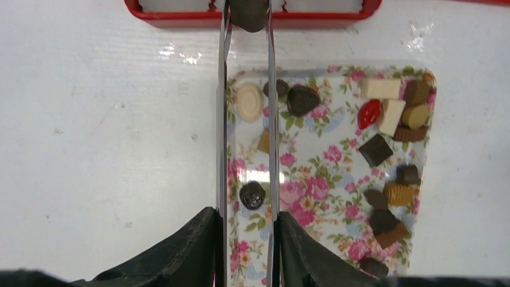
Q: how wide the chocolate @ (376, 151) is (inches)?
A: roughly 1.1 inches
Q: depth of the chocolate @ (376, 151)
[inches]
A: It's roughly 13.0 inches from the lens.
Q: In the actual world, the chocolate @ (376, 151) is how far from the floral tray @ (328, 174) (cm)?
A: About 5.5 centimetres apart.
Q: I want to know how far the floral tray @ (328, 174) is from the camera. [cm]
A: 35.0 centimetres or so.
